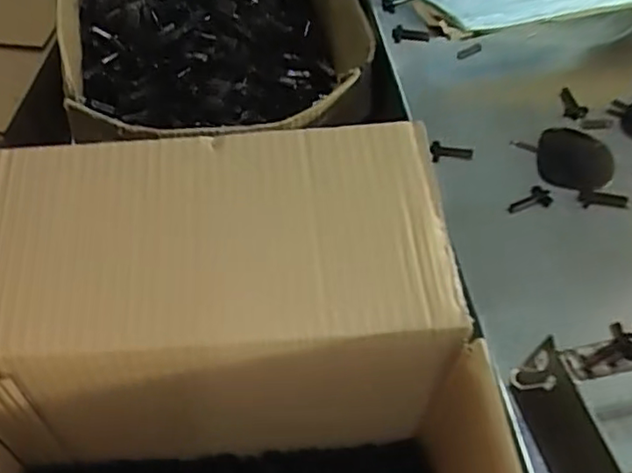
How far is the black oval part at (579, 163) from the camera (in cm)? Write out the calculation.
Endpoints: (535, 159), (614, 159)
Physical size ~ 5.4 cm
Size in the image = 614 - 535 = 79 px
Focal length ~ 620 px
Depth = focal length * physical size / size in the image = 620 * 5.4 / 79 = 42.4 cm
